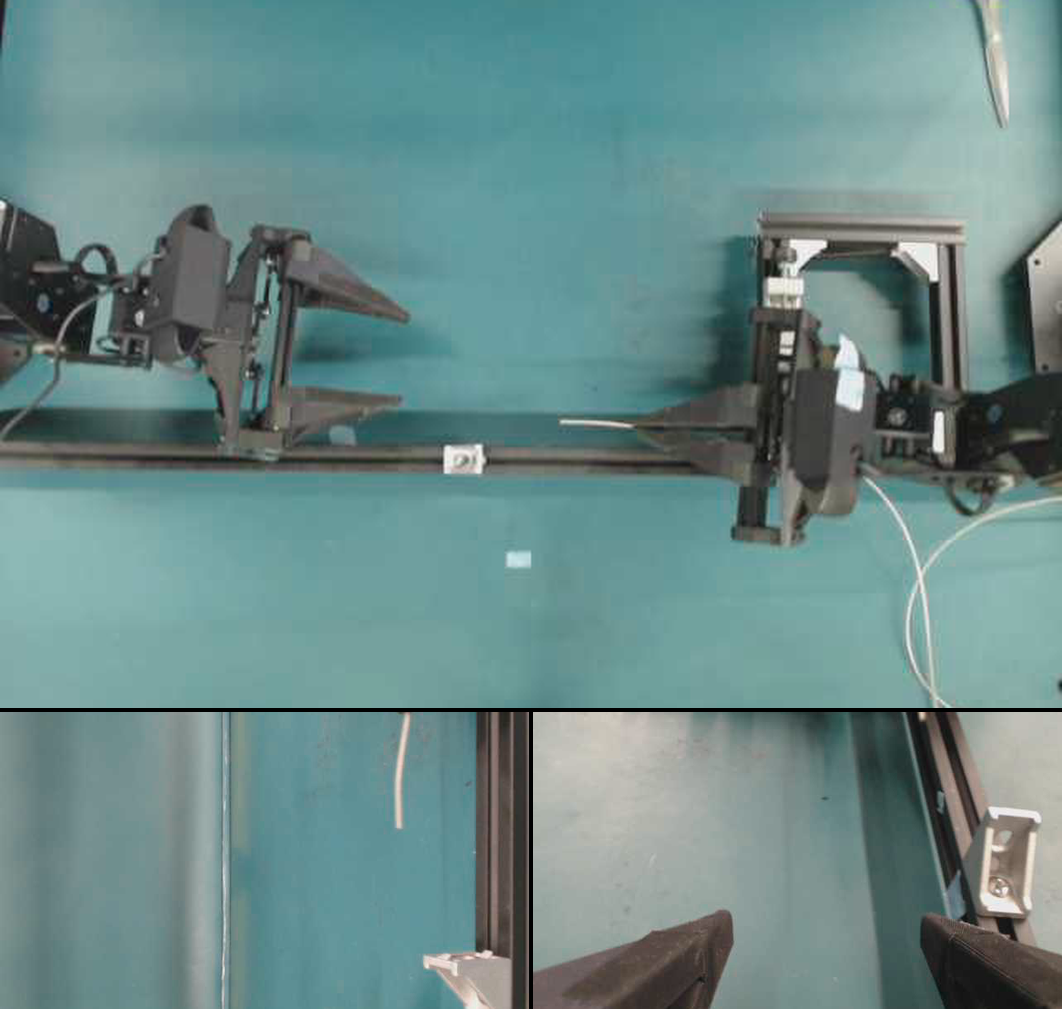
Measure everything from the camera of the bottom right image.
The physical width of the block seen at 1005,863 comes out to 26mm.
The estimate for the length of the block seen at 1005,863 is 39mm.
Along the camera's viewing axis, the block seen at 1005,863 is 220mm out.
